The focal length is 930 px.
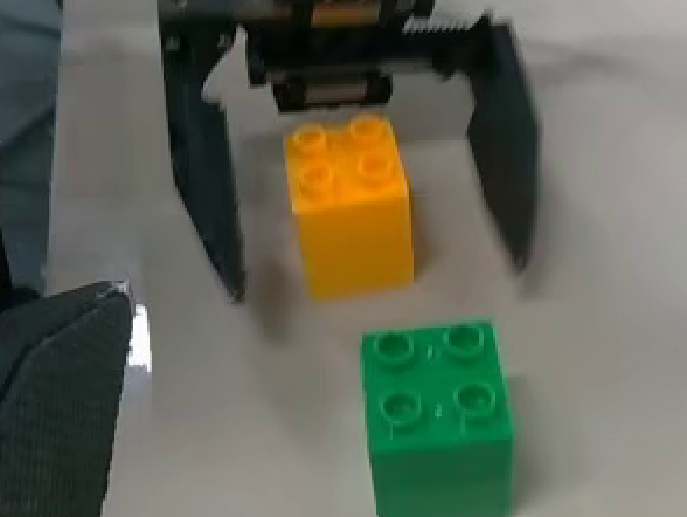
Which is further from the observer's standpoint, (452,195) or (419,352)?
(452,195)

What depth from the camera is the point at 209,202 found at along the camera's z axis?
0.241 meters

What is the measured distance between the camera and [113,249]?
0.925 feet

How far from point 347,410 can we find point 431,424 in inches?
1.80

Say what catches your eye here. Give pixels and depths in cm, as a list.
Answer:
- yellow-orange cube (349, 204): 23.4 cm

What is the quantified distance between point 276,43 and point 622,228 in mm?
112

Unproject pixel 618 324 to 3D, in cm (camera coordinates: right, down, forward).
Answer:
(7.2, 1.7, 24.0)

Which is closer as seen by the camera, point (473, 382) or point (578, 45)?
point (473, 382)

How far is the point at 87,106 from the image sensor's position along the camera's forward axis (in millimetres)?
339

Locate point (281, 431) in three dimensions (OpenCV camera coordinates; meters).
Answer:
(-0.015, 0.043, 0.232)

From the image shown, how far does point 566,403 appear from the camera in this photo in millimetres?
228

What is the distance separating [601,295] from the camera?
247 millimetres

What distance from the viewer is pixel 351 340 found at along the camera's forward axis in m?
0.248

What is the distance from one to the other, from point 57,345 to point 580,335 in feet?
0.596

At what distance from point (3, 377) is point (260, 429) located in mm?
165

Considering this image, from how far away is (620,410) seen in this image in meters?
0.225

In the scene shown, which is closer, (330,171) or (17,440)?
(17,440)

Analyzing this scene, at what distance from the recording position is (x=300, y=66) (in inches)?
10.51
